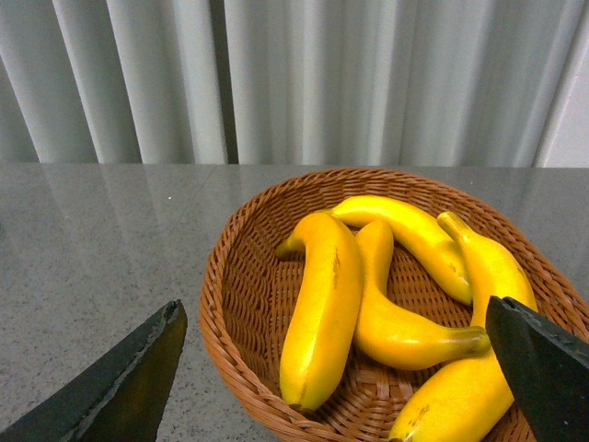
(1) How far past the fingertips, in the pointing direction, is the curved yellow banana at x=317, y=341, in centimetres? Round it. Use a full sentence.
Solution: Ignoring sideways offset, the curved yellow banana at x=317, y=341 is ahead of the fingertips along the tool axis by 8 centimetres.
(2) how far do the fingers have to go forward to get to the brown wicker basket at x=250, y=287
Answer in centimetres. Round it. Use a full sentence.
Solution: The axial distance from the jaws to the brown wicker basket at x=250, y=287 is 17 centimetres.
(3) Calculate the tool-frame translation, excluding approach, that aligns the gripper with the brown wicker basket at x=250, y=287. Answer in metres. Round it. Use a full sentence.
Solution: The sideways and vertical offset from the gripper's axis to the brown wicker basket at x=250, y=287 is 0.05 metres left and 0.13 metres down.
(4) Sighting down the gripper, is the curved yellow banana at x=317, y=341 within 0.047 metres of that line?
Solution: no
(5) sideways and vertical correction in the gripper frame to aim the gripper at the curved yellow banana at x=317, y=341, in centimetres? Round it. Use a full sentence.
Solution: Aligning the claw with the curved yellow banana at x=317, y=341 in the tool frame takes 1 centimetre right and 10 centimetres down.
